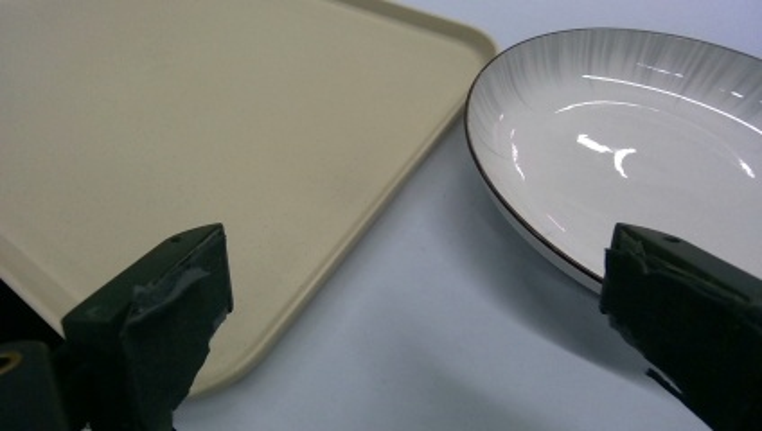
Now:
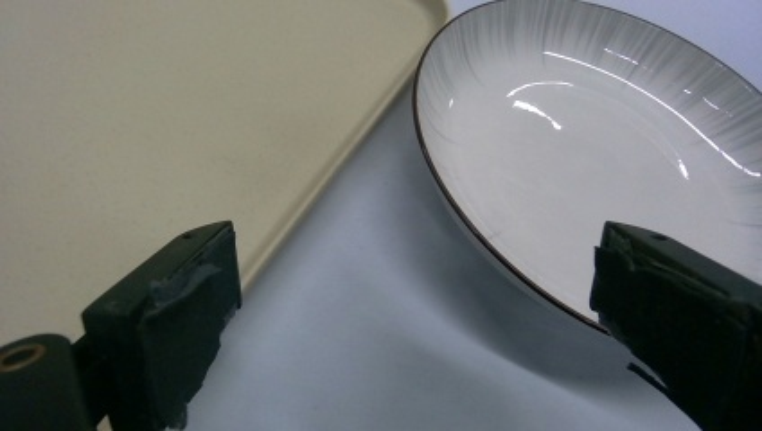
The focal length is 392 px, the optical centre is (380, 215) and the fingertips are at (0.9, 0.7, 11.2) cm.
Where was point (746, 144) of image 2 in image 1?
out of view
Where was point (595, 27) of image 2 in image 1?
[641, 50]
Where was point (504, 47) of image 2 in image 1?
[550, 74]
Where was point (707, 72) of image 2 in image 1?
out of view
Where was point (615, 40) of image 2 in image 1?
[663, 59]
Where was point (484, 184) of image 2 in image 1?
[536, 192]
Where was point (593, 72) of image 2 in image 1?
[644, 91]
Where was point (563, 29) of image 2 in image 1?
[608, 54]
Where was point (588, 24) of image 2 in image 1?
[633, 47]
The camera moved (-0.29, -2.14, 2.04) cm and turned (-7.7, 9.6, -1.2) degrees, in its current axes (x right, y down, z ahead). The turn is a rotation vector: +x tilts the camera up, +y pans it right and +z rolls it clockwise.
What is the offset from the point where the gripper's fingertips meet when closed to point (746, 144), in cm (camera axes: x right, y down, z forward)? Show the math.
Match in image 1: out of view, so can't triangulate
Depth ≈ 19.5 cm
Right of the camera ≈ 18.4 cm
Down from the camera ≈ -3.5 cm
Offset = (right, down, depth) - fingertips = (18.4, -3.5, 19.5) - (0.9, 0.7, 11.2) = (17.5, -4.2, 8.3) cm
Between the fingers? no
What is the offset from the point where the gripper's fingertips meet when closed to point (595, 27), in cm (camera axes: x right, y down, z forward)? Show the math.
Match in image 1: (641, 50)
Lens distortion: small
Without the rotation = (641, 50) rotated by (7.7, -9.6, 1.2) degrees = (572, 8)
Disparity in x = 572 - 595 = -23 px
Pixels from centre = 572 - 380 = 192 px
Depth = (focal length · move right - pixels from centre · move ahead) / disparity = (392 · (-0.29) - 192 · 2.04) / (-23) = (-113.68 - 391.68) / (-23) = -505.36 / (-23) = 22.0 cm
Right of the camera = (x - centre x) · depth / focal length = (595 - 380) · 22.0 / 392 = 12.1 cm
Down from the camera = (y - centre y) · depth / focal length = (27 - 215) · 22.0 / 392 = -10.6 cm
Offset = (right, down, depth) - fingertips = (12.1, -10.6, 22.0) - (0.9, 0.7, 11.2) = (11.2, -11.3, 10.8) cm
Between the fingers? no
